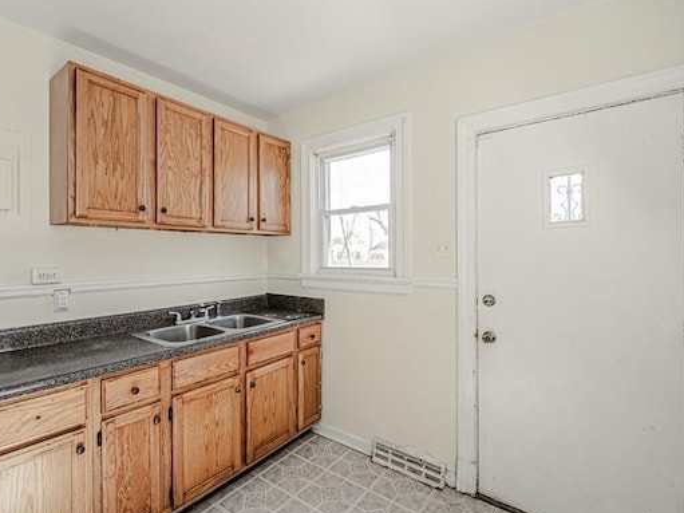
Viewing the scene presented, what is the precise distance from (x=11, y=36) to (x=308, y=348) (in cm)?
254

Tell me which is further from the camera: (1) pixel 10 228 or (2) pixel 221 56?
(2) pixel 221 56

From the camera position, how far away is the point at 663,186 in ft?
5.49

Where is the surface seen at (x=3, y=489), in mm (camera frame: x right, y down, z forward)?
(-1266, 869, 1237)

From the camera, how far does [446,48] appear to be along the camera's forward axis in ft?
7.18

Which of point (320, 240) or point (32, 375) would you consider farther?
point (320, 240)

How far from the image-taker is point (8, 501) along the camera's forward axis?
1249mm

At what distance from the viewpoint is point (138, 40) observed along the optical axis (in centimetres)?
194

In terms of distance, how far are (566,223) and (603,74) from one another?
72 centimetres

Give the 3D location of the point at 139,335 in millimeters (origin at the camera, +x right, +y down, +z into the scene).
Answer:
(-1221, 476, 2053)

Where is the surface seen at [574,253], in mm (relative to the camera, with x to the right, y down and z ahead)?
(1171, -13, 1864)

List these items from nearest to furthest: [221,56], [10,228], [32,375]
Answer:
1. [32,375]
2. [10,228]
3. [221,56]

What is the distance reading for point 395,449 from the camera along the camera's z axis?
2386 millimetres

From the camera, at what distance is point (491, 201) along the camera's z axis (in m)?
2.08

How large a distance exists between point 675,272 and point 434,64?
5.51 ft

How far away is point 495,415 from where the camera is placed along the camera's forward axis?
6.82ft

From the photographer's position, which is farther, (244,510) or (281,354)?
(281,354)

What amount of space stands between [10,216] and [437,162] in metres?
2.40

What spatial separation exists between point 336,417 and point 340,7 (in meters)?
2.65

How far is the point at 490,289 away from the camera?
2.09 m

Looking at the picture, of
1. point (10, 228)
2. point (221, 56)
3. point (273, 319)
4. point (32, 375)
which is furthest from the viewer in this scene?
point (273, 319)

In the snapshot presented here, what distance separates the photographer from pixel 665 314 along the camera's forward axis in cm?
168

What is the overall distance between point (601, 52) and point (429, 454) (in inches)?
94.7
